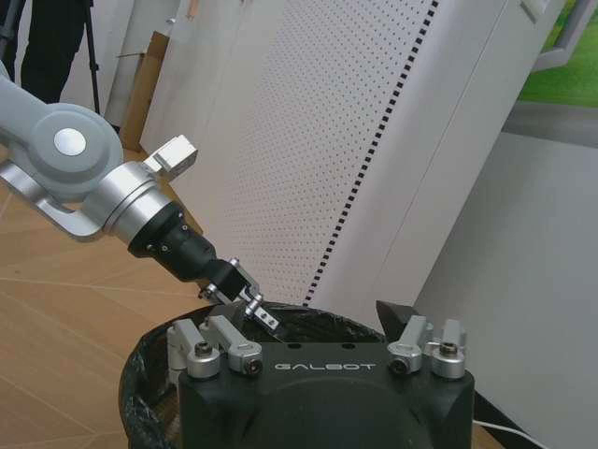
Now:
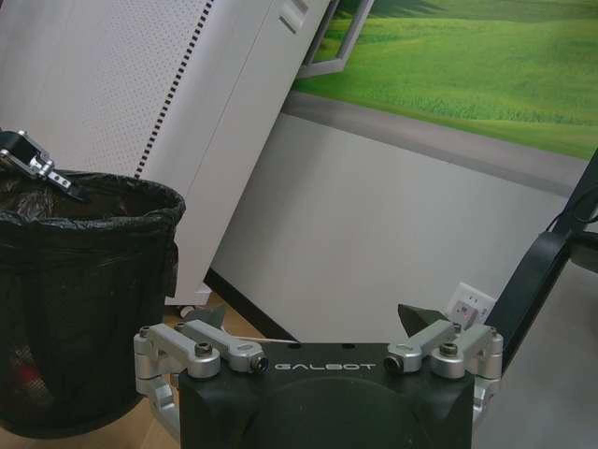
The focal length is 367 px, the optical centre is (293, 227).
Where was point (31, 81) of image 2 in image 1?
[195, 118]
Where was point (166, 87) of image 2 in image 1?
[377, 115]
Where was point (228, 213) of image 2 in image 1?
[431, 262]
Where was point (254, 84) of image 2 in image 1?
[479, 99]
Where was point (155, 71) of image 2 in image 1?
[356, 96]
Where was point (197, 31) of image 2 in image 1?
[419, 39]
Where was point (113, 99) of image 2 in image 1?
[297, 133]
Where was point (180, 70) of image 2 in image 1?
[396, 92]
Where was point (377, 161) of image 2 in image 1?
out of view
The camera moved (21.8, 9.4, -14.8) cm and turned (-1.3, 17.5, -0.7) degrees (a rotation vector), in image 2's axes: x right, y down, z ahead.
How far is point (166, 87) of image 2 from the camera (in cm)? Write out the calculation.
In image 1: (377, 115)
Lens distortion: small
Without the rotation = (377, 115) rotated by (1.3, -17.5, 0.7) degrees = (265, 109)
Shift in x = 265 − 166 = 99 px
Pixels from centre = 265 − 293 = -28 px
Depth = (focal length × move right − pixels from centre × move ahead) / shift = (367 × 21.8 − (-28) × (-14.8)) / 99 = (8000.6 − 414.4) / 99 = 7586.2 / 99 = 76.6 cm
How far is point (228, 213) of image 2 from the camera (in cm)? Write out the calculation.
In image 1: (431, 262)
Lens distortion: small
Without the rotation = (431, 262) rotated by (1.3, -17.5, 0.7) degrees = (312, 253)
Shift in x = 312 − 228 = 84 px
Pixels from centre = 312 − 293 = 19 px
Depth = (focal length × move right − pixels from centre × move ahead) / shift = (367 × 21.8 − 19 × (-14.8)) / 84 = (8000.6 − (-281.2)) / 84 = 8281.8 / 84 = 98.6 cm
